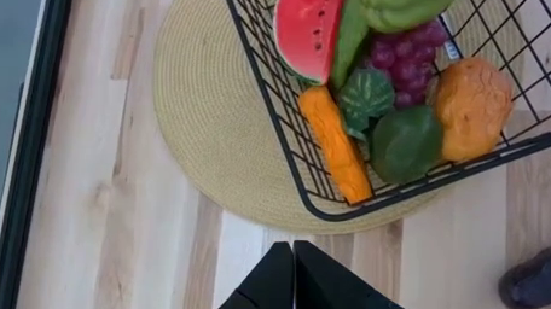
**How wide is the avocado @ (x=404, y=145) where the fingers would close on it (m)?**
0.056 m.

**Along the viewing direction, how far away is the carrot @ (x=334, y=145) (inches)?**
14.1 in.

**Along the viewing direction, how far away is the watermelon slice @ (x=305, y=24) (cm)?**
36.1 cm.

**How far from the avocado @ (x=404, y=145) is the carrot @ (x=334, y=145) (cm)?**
6.2 cm.

